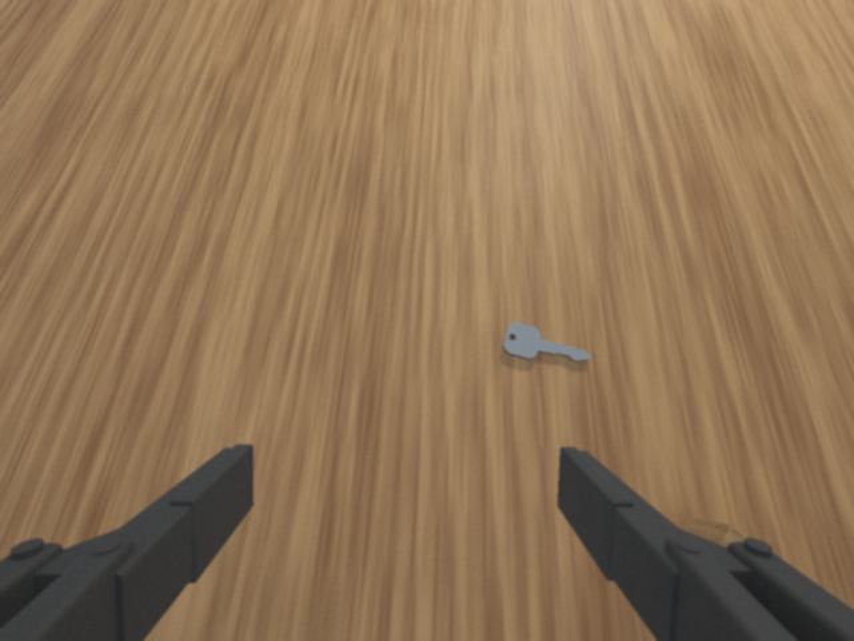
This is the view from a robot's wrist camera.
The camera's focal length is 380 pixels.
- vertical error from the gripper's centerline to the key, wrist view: 35 mm up
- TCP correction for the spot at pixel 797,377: 208 mm right / 18 mm up
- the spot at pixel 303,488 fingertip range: 83 mm
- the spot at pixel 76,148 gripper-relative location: 243 mm left / 168 mm up / 167 mm forward
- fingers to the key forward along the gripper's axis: 77 mm
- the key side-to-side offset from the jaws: 70 mm right
